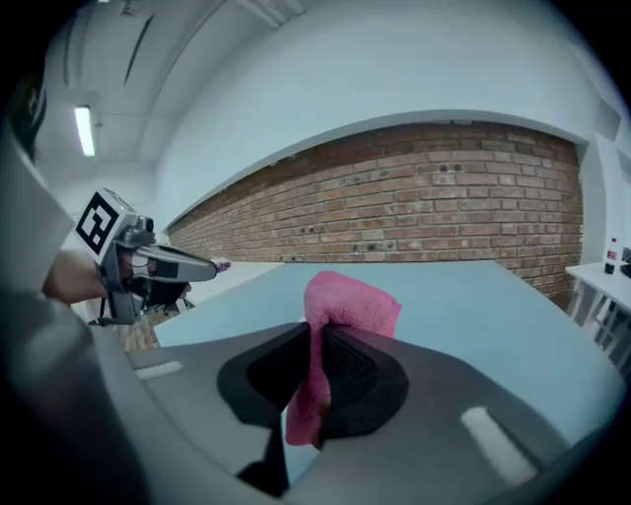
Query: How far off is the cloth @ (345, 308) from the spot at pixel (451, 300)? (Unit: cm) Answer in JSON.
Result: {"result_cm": 41.4}
